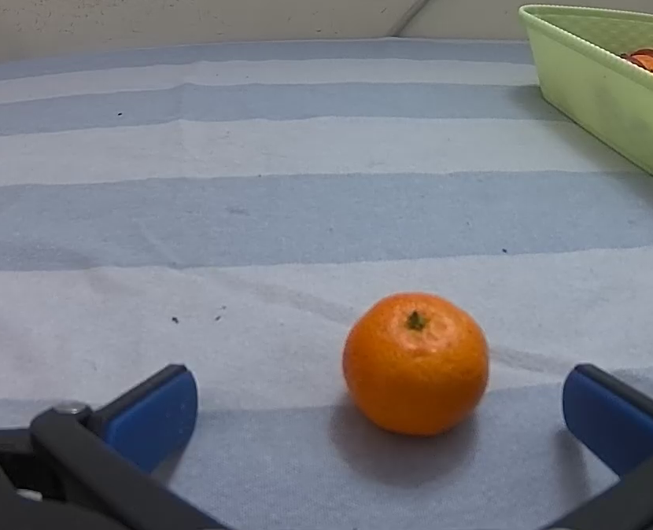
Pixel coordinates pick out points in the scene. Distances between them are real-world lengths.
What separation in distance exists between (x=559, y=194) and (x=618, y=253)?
0.046 meters

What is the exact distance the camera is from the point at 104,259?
206 millimetres

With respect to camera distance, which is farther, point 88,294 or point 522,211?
point 522,211

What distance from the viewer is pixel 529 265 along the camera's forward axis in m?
0.204

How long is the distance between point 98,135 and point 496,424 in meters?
0.244

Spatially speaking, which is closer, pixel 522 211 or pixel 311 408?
pixel 311 408

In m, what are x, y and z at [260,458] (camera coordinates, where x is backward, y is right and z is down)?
(-0.143, -0.018, 0.049)

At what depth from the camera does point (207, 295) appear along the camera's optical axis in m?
0.193

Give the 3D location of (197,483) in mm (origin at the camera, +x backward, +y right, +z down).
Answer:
(-136, -33, 54)

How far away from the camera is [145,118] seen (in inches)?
12.02

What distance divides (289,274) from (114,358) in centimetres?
6.6

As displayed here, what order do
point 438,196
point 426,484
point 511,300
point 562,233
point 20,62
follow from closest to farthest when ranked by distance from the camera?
point 426,484
point 511,300
point 562,233
point 438,196
point 20,62

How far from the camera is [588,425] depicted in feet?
0.405

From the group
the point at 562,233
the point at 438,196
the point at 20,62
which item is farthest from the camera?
the point at 20,62

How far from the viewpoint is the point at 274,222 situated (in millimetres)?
226

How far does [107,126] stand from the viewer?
0.982 ft

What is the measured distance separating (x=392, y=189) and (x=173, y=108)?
0.147 m

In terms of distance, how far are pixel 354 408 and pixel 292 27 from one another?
385 millimetres

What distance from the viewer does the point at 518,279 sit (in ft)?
0.653

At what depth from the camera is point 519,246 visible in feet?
0.701

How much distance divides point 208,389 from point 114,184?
0.128m

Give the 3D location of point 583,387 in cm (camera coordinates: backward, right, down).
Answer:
(-12.5, 5.9, 2.9)

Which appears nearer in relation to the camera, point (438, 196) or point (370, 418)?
point (370, 418)
